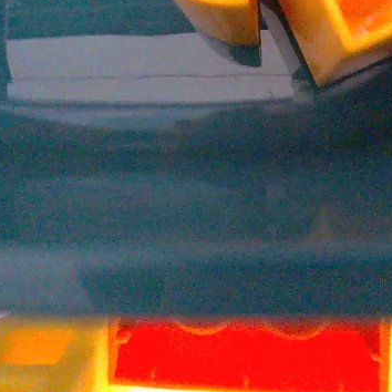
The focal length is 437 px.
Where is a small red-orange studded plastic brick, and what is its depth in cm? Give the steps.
Location: (247, 349)
Edges: (110, 360), (387, 360)
Apparent size = 387 - 110 = 277 px
Real size ≈ 5.4 cm
Distance from the camera = focal length × real size / apparent size = 437 × 5.4 / 277 = 8.5 cm
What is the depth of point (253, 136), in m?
0.093
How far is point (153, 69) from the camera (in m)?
0.096
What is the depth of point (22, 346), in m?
0.068
